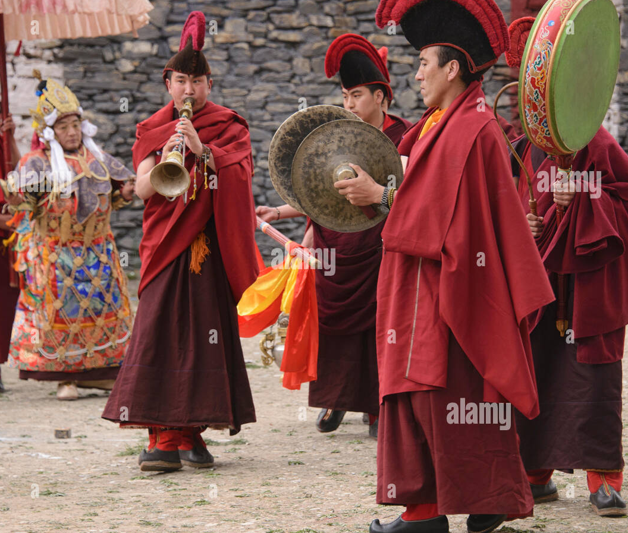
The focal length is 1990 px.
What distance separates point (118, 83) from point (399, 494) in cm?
1952

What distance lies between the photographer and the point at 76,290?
13.7m

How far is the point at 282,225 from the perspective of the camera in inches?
1093

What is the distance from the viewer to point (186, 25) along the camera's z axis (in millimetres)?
10159

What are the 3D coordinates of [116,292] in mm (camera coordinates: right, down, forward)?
(-1396, 180, 14023)

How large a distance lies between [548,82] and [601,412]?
1.46 meters

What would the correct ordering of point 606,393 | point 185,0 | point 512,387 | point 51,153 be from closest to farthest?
point 512,387
point 606,393
point 51,153
point 185,0

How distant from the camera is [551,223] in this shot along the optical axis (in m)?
8.30

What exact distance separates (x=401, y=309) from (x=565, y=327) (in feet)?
4.48

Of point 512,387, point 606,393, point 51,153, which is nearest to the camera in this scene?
point 512,387

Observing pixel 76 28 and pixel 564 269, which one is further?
pixel 76 28

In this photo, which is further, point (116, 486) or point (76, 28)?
point (76, 28)

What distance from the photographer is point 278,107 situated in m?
26.7

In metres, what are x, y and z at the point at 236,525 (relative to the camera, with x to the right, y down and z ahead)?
(-0.30, 1.01, 7.75)

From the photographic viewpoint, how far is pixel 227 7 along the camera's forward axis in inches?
1033

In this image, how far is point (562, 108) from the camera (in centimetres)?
740

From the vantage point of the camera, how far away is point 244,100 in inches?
1048

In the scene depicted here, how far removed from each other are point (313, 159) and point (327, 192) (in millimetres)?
142

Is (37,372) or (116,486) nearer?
(116,486)

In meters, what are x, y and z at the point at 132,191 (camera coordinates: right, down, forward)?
(-1.22, -0.51, 13.36)

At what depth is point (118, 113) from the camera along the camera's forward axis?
85.3ft

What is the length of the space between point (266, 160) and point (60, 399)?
13507 mm

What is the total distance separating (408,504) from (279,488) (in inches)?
87.8
